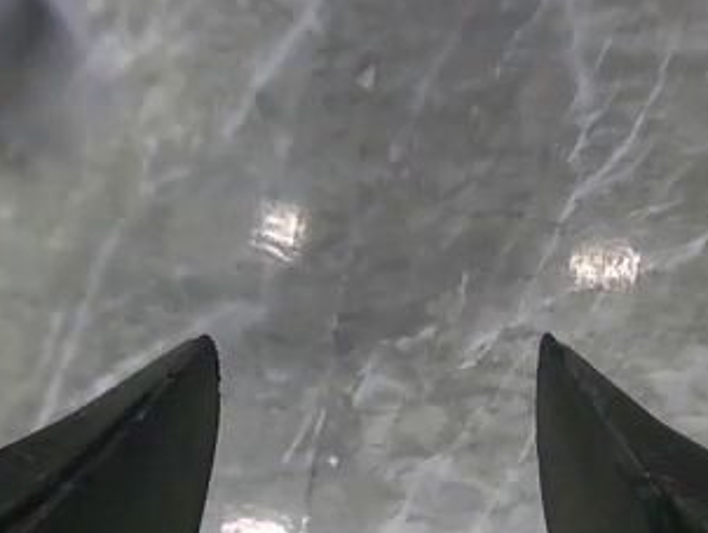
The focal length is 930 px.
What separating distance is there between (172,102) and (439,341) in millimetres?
172

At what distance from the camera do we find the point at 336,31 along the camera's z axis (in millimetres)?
397

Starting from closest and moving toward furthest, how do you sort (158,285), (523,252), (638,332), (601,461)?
(601,461) < (638,332) < (523,252) < (158,285)

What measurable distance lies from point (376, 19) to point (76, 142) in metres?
0.164

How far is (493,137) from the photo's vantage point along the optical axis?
1.188 feet

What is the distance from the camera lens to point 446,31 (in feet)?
1.231

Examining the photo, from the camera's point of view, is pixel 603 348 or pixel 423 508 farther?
pixel 423 508

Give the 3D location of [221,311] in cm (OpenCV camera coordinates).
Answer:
(-5.7, 1.9, 40.9)

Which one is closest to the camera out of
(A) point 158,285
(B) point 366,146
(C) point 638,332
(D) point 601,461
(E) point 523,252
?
(D) point 601,461

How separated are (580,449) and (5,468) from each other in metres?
0.064

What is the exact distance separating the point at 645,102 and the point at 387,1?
118mm

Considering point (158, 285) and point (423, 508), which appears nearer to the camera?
point (423, 508)

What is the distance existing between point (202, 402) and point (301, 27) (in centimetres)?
29.1

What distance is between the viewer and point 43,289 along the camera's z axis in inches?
17.86

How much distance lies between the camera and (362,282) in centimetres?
38.1

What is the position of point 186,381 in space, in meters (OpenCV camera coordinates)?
(-0.023, 0.016, 0.132)

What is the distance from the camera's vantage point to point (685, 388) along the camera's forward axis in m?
0.322

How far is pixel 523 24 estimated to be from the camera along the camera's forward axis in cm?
36.1

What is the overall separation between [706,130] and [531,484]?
0.145 metres

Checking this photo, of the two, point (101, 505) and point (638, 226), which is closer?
point (101, 505)

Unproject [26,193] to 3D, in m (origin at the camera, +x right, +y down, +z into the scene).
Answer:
(-0.161, -0.036, 0.464)

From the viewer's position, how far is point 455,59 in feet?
1.220

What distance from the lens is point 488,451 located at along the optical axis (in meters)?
0.351
